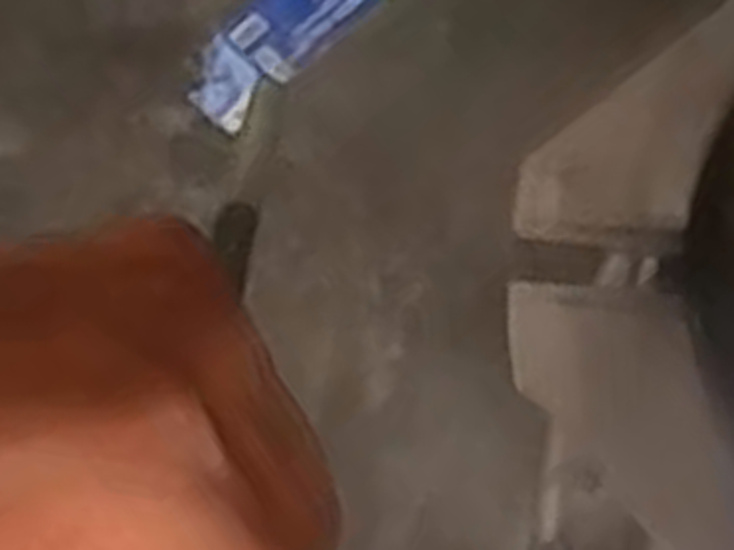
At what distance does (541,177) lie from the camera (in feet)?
2.699

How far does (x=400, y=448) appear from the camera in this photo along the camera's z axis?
1463mm

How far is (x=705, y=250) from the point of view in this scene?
83.4 cm

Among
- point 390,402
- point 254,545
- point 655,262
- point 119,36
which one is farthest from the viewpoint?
point 119,36

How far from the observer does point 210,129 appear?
157.1cm

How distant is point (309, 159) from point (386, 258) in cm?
13.7

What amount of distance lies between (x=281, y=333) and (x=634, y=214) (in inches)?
27.28

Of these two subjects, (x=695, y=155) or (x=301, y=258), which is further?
(x=301, y=258)

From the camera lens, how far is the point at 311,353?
1.469 m

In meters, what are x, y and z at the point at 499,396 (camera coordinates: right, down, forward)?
(0.131, 0.120, 1.472)

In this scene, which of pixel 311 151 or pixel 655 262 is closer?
pixel 655 262

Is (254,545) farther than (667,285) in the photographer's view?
No

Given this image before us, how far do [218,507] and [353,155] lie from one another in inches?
54.11

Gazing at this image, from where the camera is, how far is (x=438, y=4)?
1.622m

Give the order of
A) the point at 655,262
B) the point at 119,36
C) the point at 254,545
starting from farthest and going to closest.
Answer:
the point at 119,36 → the point at 655,262 → the point at 254,545

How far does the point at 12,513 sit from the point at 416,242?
1.346 metres

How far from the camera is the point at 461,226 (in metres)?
1.548

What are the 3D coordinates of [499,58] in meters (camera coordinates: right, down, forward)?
(0.143, -0.234, 1.603)

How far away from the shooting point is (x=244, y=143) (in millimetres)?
1570

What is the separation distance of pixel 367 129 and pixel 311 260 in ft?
0.547

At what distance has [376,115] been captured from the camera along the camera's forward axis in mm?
1586

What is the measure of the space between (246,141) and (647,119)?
79.4cm

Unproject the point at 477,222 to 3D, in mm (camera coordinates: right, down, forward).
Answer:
(115, -55, 1546)
